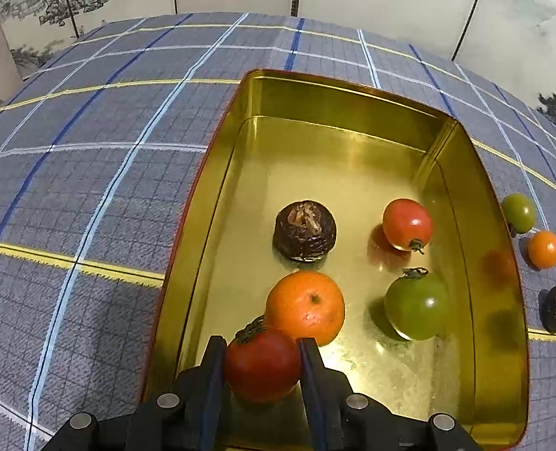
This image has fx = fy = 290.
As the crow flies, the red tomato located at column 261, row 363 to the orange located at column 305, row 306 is 1.4 in.
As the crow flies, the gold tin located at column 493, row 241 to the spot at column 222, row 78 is 11.1 in.
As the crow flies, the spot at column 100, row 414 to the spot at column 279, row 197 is 6.6 in.
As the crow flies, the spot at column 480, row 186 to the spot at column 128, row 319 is 9.4 in.
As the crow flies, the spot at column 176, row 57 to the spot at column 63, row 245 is 10.8 in.
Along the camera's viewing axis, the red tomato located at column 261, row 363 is 3.7 in out.
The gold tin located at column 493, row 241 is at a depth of 5.9 in.
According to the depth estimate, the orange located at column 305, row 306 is 4.8 in from the camera.
